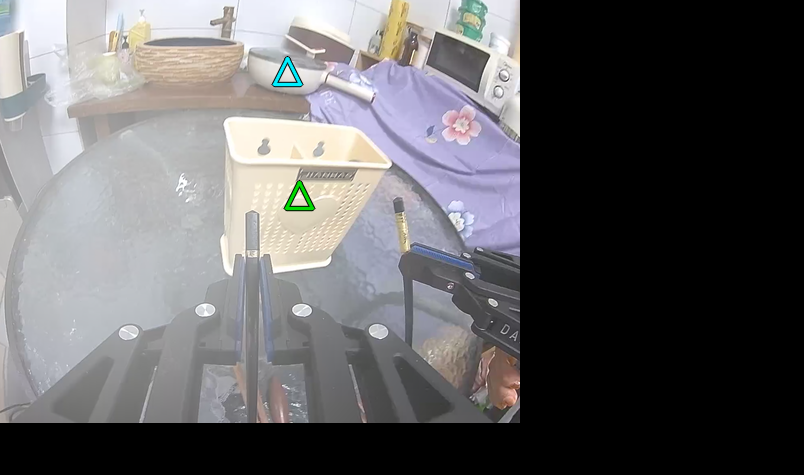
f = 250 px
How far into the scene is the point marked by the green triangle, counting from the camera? About 202 mm.
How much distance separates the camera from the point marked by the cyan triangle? About 691 mm.
